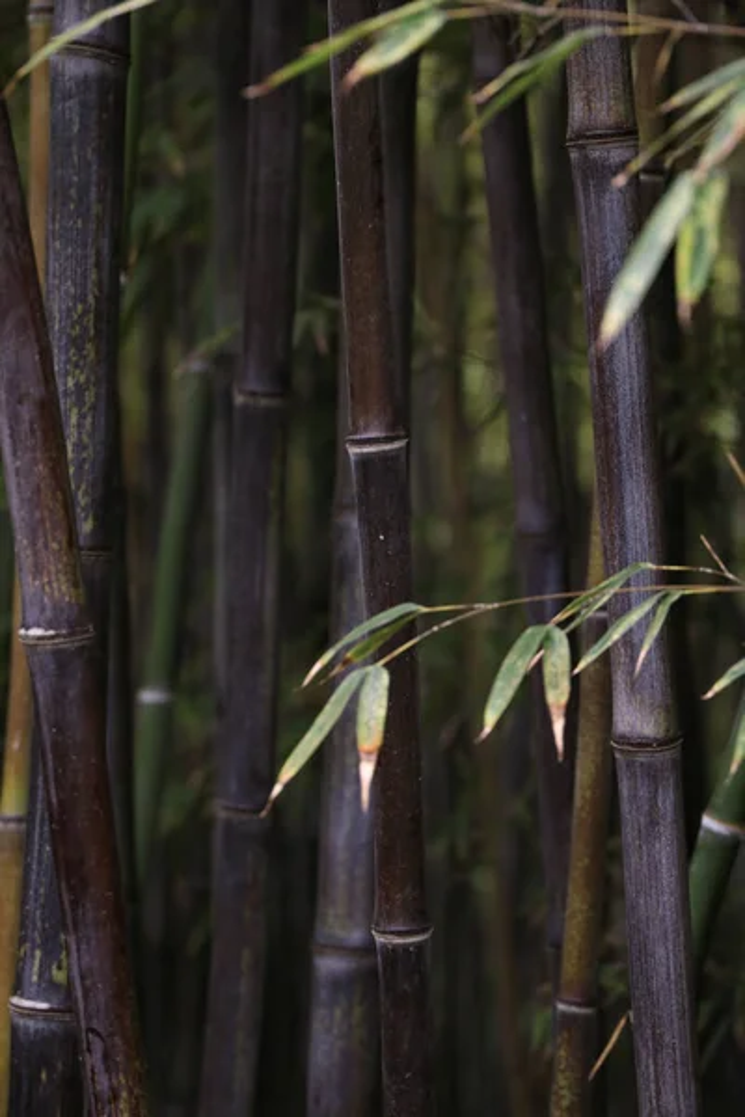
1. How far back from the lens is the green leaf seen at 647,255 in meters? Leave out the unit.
0.97
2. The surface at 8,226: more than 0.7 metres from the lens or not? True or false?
True.
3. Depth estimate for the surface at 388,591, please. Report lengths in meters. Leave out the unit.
1.39
